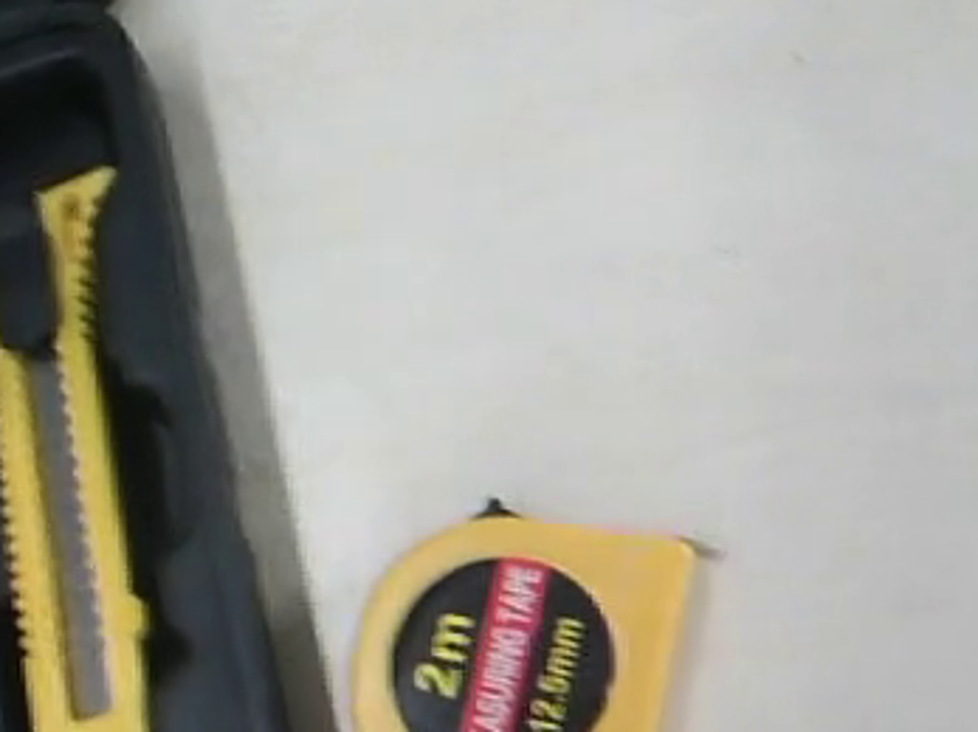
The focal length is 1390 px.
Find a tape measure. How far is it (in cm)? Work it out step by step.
Location: (517, 648)
Edges: (362, 643), (663, 703)
Span in the image = sqrt((663 - 362)^2 + (703 - 643)^2) = 307 px
True span: about 5.6 cm
Depth = focal length * true span / span in the image = 1390 * 5.6 / 307 = 25.4 cm
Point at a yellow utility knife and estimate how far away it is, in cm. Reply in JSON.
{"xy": [35, 254], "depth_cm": 28.6}
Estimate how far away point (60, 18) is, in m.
0.285
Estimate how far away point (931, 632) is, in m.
0.261
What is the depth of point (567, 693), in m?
0.252
